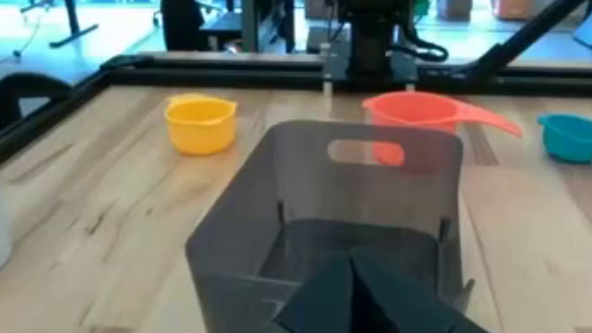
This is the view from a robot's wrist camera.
Moving from the yellow cup located at column 200, row 115 to the light blue cup located at column 580, row 137, does the horizontal pixel coordinate increase?
1) yes 2) no
1
After trading the spots of the yellow cup located at column 200, row 115 and the light blue cup located at column 580, row 137, which way would the light blue cup located at column 580, row 137 have moved in the picture, right or left?
1) right 2) left
2
